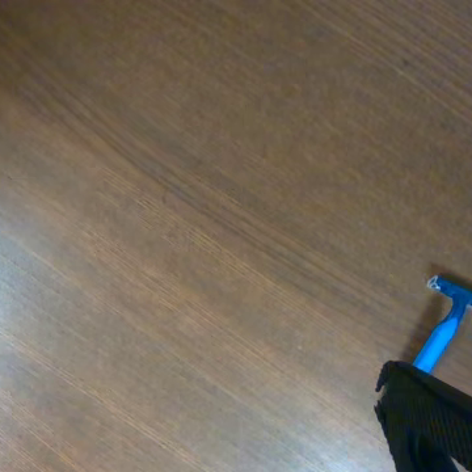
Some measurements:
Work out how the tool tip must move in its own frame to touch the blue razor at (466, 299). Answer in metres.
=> Right: 0.208 meters; down: 0.104 meters; forward: 0.186 meters.
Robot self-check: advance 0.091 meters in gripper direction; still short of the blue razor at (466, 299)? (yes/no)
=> Yes.
